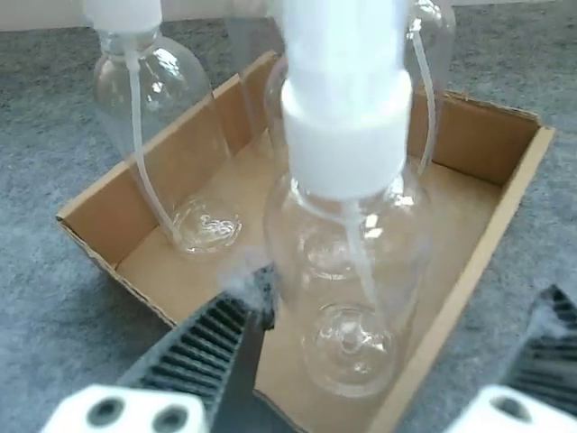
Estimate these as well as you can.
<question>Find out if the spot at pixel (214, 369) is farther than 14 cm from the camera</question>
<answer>no</answer>
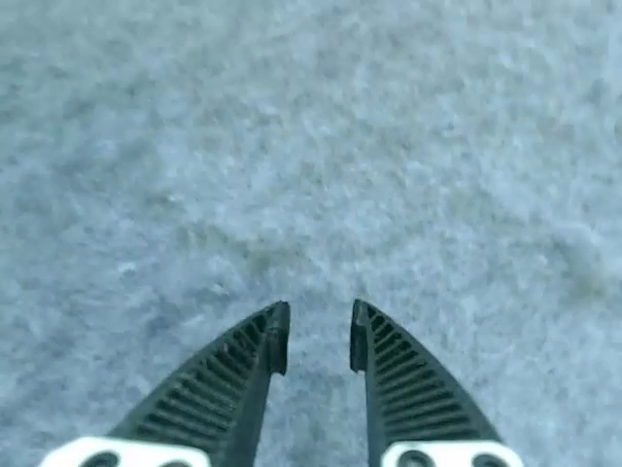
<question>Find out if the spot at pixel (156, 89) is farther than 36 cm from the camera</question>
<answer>no</answer>
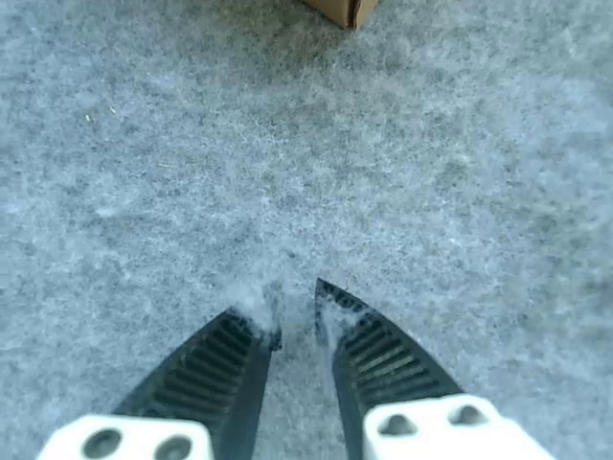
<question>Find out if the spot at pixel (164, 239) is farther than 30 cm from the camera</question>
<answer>no</answer>
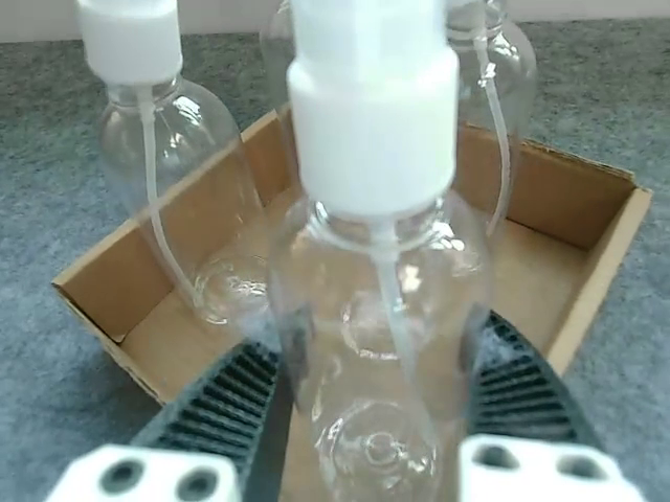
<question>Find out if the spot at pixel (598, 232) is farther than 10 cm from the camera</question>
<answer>yes</answer>
